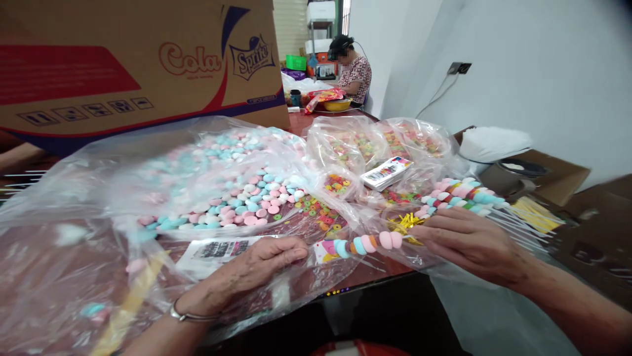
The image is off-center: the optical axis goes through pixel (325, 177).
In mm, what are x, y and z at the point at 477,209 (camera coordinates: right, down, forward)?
(303, 85, 310)

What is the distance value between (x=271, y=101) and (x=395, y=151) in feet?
1.914

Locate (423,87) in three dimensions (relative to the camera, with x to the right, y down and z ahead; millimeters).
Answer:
(866, -1055, 1378)

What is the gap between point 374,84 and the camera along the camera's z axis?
83.37 inches

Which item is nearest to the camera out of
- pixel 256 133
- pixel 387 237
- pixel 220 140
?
pixel 387 237

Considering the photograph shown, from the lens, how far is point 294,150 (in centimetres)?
47.6

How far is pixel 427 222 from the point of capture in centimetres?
19.7

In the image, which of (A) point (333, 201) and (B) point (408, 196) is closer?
(A) point (333, 201)

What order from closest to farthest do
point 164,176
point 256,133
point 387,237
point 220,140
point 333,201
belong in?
point 387,237, point 333,201, point 164,176, point 220,140, point 256,133

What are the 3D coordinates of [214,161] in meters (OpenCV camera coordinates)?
(-0.313, -0.059, 0.438)

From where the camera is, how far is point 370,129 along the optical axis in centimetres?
52.2

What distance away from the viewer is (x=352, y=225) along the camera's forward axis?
31.8 cm

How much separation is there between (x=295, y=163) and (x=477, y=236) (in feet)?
1.250

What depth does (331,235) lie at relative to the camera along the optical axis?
0.307 metres

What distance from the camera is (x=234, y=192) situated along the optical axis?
0.369 meters

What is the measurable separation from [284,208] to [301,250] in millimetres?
176

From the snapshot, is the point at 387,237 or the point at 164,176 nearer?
the point at 387,237

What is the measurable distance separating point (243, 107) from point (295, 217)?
0.577 meters

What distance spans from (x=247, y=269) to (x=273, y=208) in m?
0.191

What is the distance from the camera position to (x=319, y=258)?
0.209 metres

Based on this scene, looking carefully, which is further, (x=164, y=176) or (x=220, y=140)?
(x=220, y=140)

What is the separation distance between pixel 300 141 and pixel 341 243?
0.440 metres

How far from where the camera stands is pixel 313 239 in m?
0.313
